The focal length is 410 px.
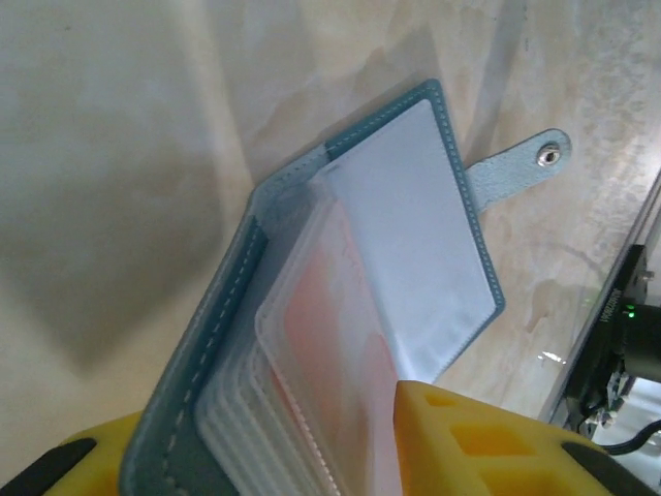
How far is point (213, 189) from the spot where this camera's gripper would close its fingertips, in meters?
0.056

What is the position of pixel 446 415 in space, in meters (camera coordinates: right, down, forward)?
(0.022, 0.029, 0.072)

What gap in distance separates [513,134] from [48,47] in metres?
0.190

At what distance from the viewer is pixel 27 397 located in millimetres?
76

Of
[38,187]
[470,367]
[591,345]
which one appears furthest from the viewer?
[591,345]

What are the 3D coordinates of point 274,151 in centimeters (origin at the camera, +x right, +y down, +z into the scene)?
(-1.3, -2.6, 10.7)

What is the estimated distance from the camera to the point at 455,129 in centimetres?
16.3

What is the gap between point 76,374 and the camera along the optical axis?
0.081m

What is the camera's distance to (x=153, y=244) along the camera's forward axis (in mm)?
88

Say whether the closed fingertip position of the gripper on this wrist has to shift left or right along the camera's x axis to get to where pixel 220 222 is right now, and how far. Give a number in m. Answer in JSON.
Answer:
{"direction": "left", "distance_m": 0.026}

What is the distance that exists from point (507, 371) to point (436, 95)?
15.6cm

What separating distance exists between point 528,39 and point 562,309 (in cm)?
17.1

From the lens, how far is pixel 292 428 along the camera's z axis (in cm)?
5.7

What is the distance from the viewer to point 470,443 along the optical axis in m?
0.071

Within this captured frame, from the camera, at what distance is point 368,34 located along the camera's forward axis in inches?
4.91

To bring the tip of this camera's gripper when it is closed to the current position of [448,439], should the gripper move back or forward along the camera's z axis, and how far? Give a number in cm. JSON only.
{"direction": "back", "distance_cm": 2.9}

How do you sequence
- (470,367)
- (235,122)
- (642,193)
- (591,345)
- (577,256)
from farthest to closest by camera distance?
1. (642,193)
2. (591,345)
3. (577,256)
4. (470,367)
5. (235,122)

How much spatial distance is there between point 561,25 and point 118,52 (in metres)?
0.240

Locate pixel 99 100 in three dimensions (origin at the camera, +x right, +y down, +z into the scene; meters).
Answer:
(-0.044, -0.029, 0.079)

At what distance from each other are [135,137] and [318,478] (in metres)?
0.073

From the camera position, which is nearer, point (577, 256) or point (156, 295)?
point (156, 295)

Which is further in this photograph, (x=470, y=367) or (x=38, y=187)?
(x=470, y=367)

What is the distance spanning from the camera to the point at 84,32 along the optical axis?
7.6 cm

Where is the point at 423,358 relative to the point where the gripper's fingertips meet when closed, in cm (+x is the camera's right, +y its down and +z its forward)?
(3.7, 0.6, 5.9)

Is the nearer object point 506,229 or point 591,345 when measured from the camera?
point 506,229

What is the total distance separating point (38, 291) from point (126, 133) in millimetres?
35

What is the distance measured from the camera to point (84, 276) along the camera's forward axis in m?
0.080
